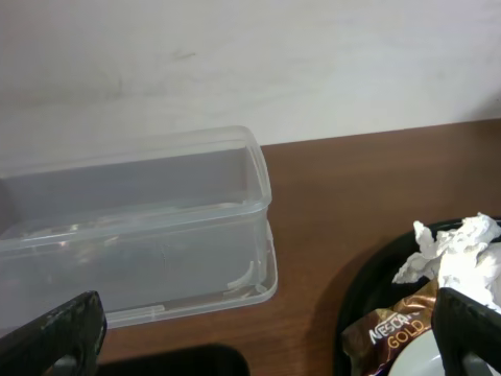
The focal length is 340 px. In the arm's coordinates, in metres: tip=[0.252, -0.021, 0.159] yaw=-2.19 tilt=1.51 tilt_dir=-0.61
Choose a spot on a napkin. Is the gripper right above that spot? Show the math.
Napkin: at (479, 260)
Going straight down, the gripper lands: below the picture
Gap right in the picture ≈ 0.167 m
Gap up in the picture ≈ 0.151 m
Picture right, in the arm's axes = (cos(yaw), sin(yaw)) = (cos(-2.19), sin(-2.19)) = (-0.580, -0.814)
Picture up, in the arm's axes = (-sin(yaw), cos(yaw)) = (0.814, -0.580)
Move = gap right × picture right + gap up × picture up = 0.167 × (-0.580, -0.814) + 0.151 × (0.814, -0.580) = (0.026, -0.224) m
Goal = tip + move = (0.252, -0.021) + (0.026, -0.224) = (0.278, -0.245) m
Length of the move = √(0.026² + (-0.224)²) = 0.226 m
Lined up (within 0.02 m)? 0.226 ≥ 0.02, so no
